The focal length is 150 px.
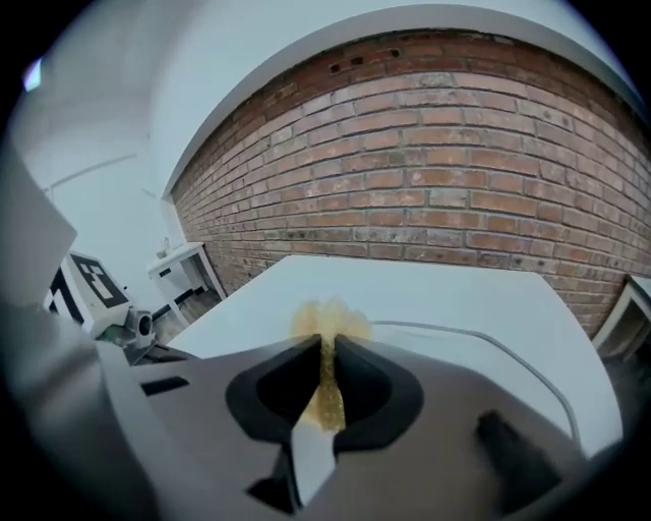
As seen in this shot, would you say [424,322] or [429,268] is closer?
[424,322]

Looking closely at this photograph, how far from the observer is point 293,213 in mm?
626

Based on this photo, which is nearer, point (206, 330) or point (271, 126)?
point (206, 330)

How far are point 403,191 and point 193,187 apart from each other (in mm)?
1539

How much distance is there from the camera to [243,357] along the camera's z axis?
2.58 inches

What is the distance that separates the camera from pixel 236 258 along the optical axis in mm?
1048

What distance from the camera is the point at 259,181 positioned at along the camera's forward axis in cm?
63.7

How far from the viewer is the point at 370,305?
0.912 feet

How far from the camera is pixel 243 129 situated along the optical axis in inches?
21.49

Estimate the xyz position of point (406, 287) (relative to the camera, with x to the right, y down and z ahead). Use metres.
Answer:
(0.169, 0.059, 0.306)

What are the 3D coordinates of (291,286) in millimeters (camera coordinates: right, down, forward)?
(-91, 67, 377)

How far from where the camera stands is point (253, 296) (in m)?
0.355

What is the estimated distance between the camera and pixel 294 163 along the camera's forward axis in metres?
0.523

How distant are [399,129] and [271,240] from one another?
71.4 centimetres

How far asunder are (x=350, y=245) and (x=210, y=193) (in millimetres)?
1068

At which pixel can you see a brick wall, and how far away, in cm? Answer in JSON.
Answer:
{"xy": [458, 174], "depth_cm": 31.0}

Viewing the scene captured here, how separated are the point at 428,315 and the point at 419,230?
298mm

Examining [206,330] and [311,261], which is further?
[311,261]
